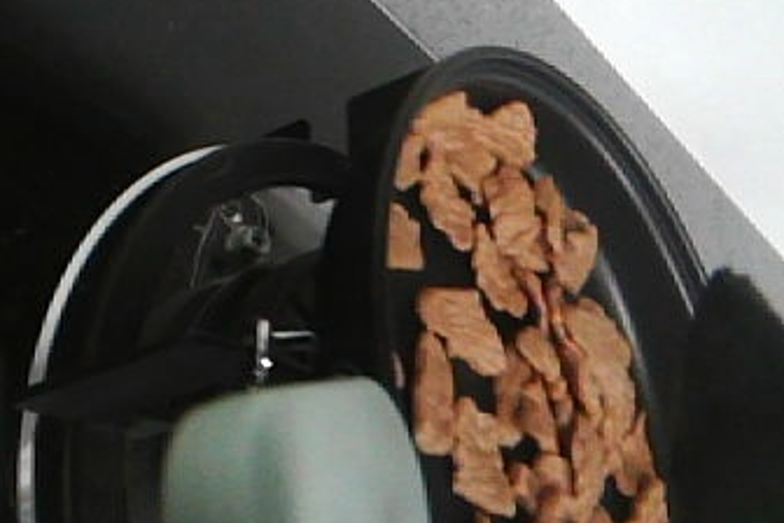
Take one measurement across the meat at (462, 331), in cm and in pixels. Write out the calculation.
True size ≈ 2.2 cm
Edge pixels: (441, 288), (483, 374)
Size in the image = √((483 − 441)² + (374 − 288)²) = 96 px
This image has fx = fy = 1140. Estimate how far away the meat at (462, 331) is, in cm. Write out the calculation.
Distance = focal length × true size ÷ size in the image = 1140 × 2.2 ÷ 96 = 26.1 cm
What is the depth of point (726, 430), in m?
0.098
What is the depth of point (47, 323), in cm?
24.8
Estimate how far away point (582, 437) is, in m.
0.269
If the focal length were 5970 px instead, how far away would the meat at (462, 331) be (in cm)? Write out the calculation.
Distance = focal length × true size ÷ size in the image = 5970 × 2.2 ÷ 96 = 136.8 cm
